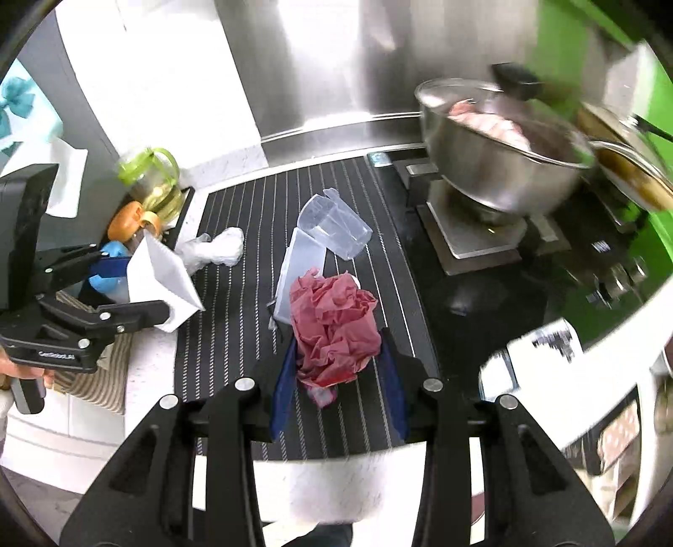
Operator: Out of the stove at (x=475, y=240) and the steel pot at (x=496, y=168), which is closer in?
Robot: I'd say the steel pot.
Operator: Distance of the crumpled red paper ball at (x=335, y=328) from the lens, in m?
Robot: Estimated at 0.113 m.
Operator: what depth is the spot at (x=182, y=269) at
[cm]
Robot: Estimated at 19.4 cm.
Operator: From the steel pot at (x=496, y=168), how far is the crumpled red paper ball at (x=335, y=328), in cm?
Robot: approx 19.9 cm
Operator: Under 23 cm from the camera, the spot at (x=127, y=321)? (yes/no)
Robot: Yes
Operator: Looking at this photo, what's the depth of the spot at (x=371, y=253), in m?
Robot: It's roughly 0.315 m from the lens.
